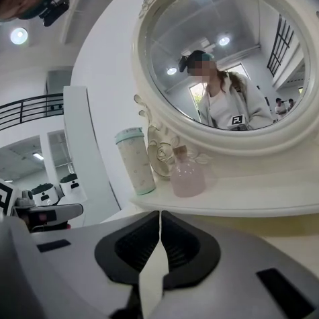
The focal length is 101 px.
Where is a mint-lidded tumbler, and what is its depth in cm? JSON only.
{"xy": [132, 161], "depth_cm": 26.5}
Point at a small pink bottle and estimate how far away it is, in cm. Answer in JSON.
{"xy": [187, 176], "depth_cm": 20.1}
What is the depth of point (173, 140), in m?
0.283
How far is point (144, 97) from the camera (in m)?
0.285
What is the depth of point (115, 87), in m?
0.449
